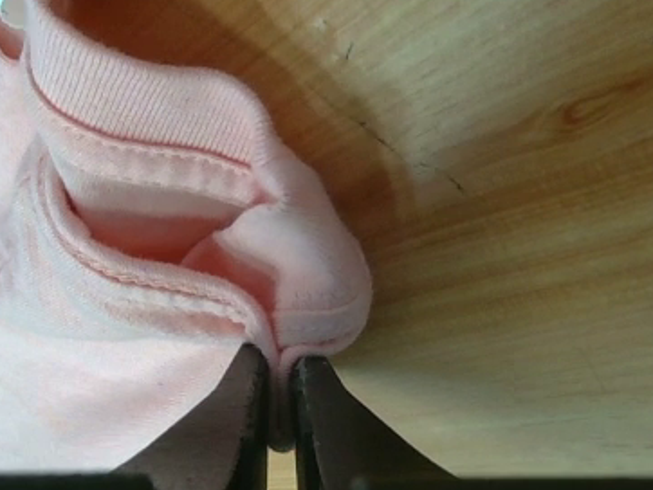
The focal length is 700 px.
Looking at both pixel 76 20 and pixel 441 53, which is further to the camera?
pixel 76 20

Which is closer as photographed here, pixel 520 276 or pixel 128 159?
pixel 520 276

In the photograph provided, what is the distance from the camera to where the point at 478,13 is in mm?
92

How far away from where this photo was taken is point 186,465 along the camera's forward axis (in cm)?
7.8

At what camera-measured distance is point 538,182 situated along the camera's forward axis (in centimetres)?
10.0

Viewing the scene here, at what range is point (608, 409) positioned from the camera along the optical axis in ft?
0.38

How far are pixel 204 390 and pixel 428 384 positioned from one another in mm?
59

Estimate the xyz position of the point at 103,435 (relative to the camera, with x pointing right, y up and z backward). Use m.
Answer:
(-0.071, -0.060, -0.216)

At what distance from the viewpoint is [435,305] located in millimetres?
123

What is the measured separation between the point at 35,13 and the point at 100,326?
7.4 centimetres

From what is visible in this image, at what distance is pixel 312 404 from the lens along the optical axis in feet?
0.33

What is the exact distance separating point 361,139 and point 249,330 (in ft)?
0.14

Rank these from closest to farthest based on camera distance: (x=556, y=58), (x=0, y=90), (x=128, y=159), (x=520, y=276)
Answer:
(x=556, y=58) < (x=520, y=276) < (x=128, y=159) < (x=0, y=90)

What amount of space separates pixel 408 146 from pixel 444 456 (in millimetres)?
69

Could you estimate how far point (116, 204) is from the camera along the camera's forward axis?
0.14 metres

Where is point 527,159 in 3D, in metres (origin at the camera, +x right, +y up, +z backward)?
(0.028, 0.012, -0.099)

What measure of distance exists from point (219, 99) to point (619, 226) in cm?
6.5

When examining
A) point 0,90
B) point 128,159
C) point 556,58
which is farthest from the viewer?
point 0,90

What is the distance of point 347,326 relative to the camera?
12.7cm

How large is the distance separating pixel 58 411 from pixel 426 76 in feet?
0.60

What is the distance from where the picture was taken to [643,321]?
0.10 m

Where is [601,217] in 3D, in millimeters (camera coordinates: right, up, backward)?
(38, 4, -98)

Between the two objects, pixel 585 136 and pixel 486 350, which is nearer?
pixel 585 136
